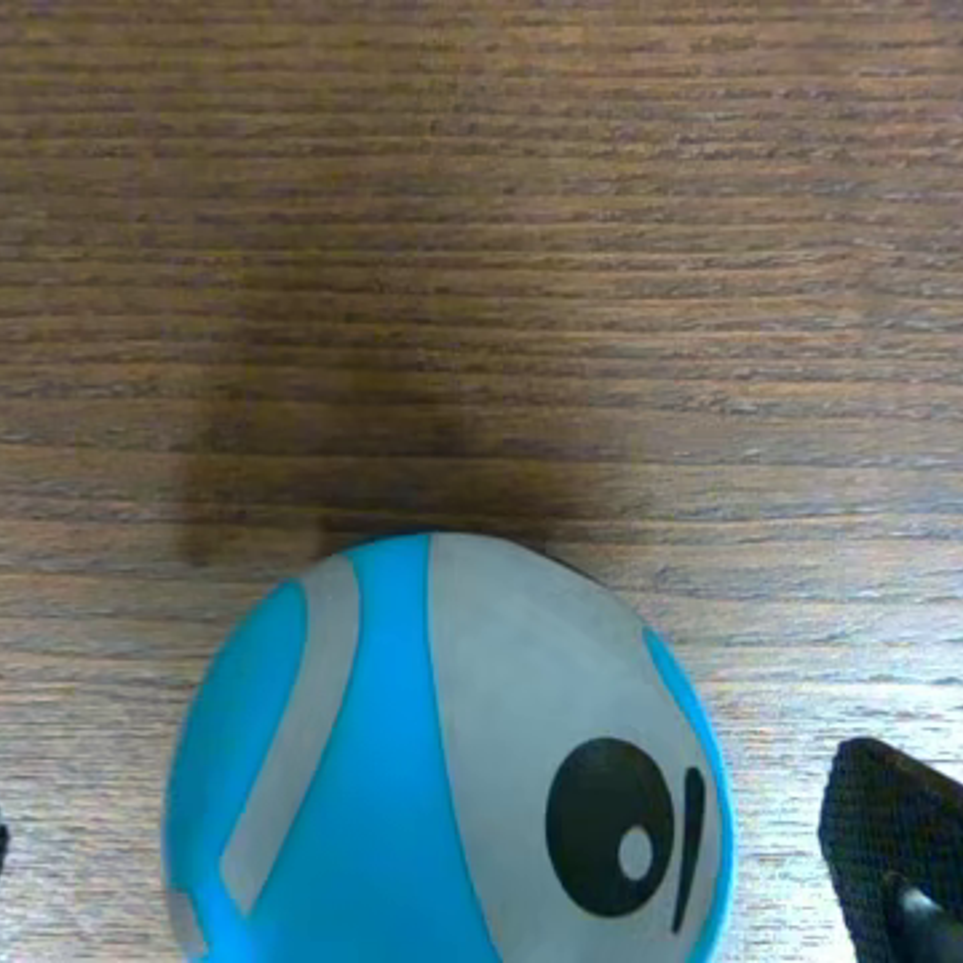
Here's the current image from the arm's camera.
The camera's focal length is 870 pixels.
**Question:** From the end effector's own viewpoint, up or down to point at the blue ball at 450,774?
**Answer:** Up.

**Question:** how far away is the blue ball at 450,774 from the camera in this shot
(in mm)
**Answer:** 74 mm.

